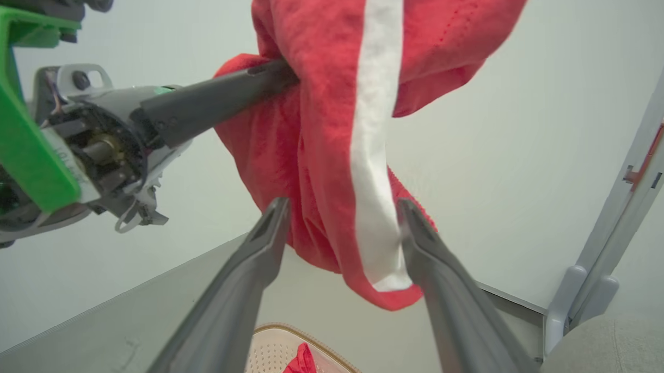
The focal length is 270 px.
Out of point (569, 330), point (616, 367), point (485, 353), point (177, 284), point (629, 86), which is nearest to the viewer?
point (485, 353)

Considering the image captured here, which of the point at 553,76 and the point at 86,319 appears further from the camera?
the point at 86,319

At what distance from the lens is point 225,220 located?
0.887 metres

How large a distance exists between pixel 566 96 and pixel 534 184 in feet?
0.680

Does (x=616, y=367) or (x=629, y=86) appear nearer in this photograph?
(x=616, y=367)

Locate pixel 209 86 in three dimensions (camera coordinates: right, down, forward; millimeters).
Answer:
(-60, -49, 130)

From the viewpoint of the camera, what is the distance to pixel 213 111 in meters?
0.133

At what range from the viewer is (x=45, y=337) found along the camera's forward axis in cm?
61.3

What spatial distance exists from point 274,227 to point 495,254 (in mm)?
821

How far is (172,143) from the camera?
0.133m

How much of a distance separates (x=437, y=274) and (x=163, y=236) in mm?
831

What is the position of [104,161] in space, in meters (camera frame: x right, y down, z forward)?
(-0.105, -0.012, 0.120)

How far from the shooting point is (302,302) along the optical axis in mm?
787

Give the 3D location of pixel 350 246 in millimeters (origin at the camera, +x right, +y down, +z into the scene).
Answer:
(8, 25, 113)

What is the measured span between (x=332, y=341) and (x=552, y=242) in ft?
1.970

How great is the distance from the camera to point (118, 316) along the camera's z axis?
2.283 feet

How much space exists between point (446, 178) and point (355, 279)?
0.719 meters

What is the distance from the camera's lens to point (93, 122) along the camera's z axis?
118 millimetres

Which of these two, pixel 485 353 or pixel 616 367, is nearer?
pixel 485 353

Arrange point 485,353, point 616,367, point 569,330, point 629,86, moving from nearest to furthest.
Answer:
point 485,353 → point 616,367 → point 629,86 → point 569,330

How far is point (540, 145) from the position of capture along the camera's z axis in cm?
61.2

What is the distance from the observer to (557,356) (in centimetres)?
41.6

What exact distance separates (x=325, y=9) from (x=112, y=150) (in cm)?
11.3
